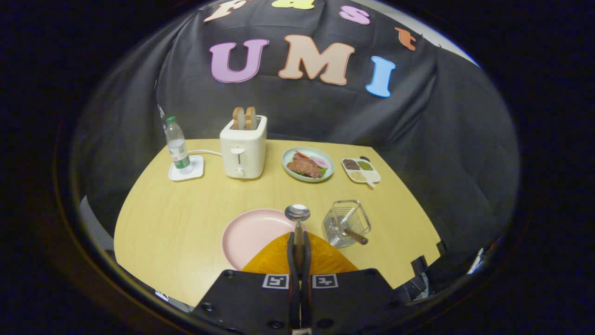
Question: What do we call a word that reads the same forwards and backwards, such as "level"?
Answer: A word that reads the same in both directions is called a palindrome.

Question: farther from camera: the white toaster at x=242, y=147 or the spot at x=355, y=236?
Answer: white toaster

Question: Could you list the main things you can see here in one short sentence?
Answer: I can see a bottle, a toaster with bread, a plate of food, a divided dish, a pink plate, a spoon and a clear container on a table, with colorful letters on a dark backdrop.

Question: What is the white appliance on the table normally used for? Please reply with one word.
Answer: Toasting

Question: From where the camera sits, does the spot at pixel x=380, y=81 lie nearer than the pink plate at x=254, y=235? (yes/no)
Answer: no

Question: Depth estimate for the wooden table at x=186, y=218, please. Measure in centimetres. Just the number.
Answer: 31.0

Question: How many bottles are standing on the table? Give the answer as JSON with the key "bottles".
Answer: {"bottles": 1}

